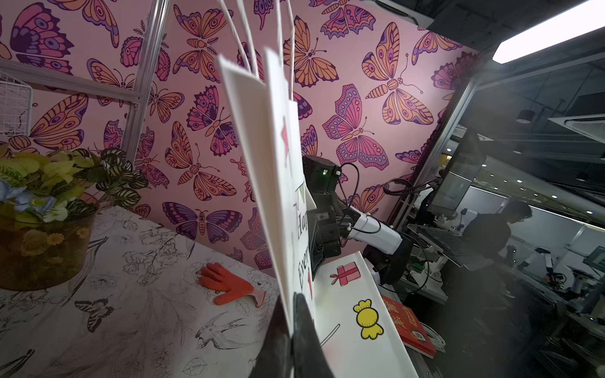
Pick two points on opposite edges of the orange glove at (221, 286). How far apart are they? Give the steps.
True size ≈ 14.4 cm
Opposite edges: (201, 273), (239, 297)
Size in the image = √((239 − 201)² + (297 − 273)²) = 45 px
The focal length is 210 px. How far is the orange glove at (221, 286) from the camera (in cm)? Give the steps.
Depth = focal length × true size / size in the image = 210 × 14.4 / 45 = 67.2 cm
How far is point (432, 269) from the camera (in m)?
1.182
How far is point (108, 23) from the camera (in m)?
0.593
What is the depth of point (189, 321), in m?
0.533
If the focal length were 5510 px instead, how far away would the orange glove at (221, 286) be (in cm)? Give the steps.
Depth = focal length × true size / size in the image = 5510 × 14.4 / 45 = 1763.2 cm
